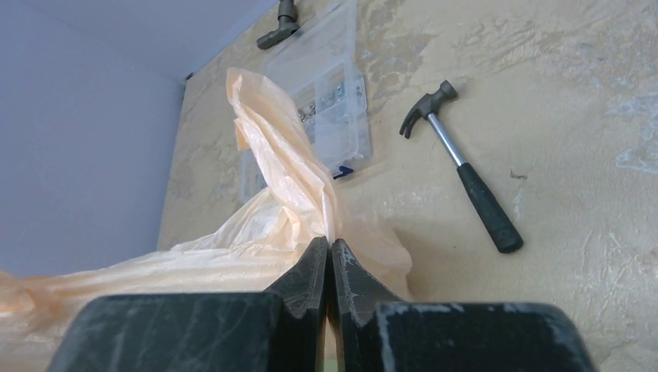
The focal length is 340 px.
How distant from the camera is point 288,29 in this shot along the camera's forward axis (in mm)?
541

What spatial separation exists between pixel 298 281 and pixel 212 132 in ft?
2.040

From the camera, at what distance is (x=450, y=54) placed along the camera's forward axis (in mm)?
341

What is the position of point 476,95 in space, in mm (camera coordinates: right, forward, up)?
(130, 310, 88)

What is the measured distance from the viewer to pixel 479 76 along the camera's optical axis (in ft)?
1.024

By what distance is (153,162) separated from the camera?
795 mm

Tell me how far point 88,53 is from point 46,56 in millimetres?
80

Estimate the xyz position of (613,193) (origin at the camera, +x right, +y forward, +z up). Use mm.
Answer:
(187, 224, -2)

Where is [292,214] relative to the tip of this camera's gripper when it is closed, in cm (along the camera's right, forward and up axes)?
(-1.8, 1.2, 1.5)

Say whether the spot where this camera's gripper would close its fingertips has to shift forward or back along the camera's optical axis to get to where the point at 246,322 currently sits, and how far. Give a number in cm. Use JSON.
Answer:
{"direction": "back", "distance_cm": 11.6}

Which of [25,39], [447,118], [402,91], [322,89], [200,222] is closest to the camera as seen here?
[447,118]

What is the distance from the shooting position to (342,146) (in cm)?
39.6

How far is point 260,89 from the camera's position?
0.195m

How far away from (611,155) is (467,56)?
157 millimetres

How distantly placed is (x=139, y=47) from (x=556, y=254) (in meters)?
0.905

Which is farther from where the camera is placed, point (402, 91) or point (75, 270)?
point (75, 270)

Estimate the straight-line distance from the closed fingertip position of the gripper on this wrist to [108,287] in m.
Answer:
0.152

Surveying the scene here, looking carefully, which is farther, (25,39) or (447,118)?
(25,39)

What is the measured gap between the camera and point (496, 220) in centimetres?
25.8

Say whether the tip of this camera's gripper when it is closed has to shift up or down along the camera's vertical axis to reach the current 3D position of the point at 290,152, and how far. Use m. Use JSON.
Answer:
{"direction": "up", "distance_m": 0.045}

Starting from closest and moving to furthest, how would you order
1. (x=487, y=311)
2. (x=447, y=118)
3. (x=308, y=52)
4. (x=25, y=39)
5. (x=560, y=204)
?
(x=487, y=311), (x=560, y=204), (x=447, y=118), (x=308, y=52), (x=25, y=39)

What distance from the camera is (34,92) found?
2.134 ft

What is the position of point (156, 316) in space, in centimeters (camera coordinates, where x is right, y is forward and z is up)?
(-1.7, 3.2, -1.2)

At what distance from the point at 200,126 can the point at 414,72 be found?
0.497 meters

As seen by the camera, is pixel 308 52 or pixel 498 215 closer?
pixel 498 215

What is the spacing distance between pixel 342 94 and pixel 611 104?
0.268 meters

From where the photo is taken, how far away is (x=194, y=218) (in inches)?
23.96
